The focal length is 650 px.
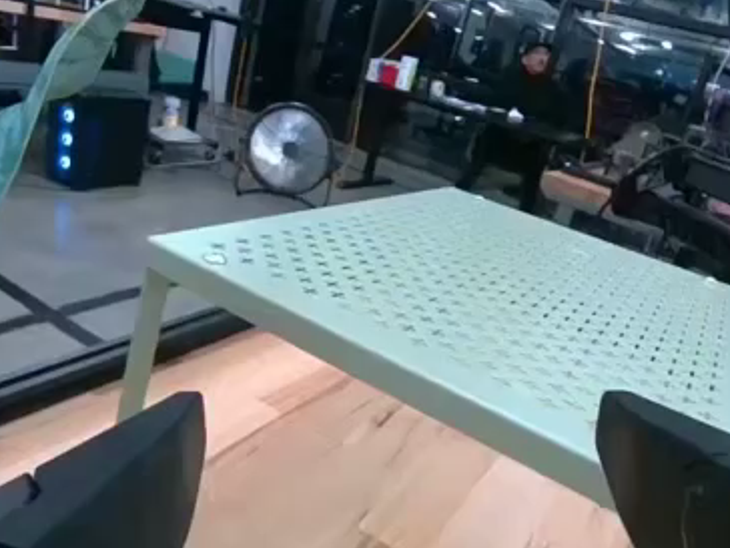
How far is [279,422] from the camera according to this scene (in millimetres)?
428

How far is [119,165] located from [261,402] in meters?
3.667

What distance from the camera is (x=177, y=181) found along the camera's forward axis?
13.570ft

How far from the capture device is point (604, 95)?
413.9cm

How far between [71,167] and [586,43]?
10.347 feet

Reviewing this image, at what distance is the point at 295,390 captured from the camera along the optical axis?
1.547ft

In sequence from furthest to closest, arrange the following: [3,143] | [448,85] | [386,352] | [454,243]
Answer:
1. [448,85]
2. [454,243]
3. [386,352]
4. [3,143]

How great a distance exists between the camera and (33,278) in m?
2.427

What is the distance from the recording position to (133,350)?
0.279m

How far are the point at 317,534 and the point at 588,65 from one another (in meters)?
4.300

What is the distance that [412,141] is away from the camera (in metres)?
4.577

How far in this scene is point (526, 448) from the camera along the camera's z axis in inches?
7.54

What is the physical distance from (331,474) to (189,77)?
4732 mm

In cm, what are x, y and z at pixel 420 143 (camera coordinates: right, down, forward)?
(37.4, -89.1, 454.4)

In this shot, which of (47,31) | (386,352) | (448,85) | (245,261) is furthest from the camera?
(448,85)

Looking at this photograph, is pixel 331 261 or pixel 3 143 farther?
pixel 331 261

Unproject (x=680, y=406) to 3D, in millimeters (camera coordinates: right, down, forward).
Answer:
(107, 45, 221)

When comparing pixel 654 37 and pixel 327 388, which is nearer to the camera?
pixel 327 388

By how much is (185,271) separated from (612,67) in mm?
4354

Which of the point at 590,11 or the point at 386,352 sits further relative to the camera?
the point at 590,11

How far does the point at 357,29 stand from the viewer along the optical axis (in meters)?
4.690

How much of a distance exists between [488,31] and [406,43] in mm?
585

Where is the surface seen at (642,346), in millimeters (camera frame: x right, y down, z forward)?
(114, 30, 268)
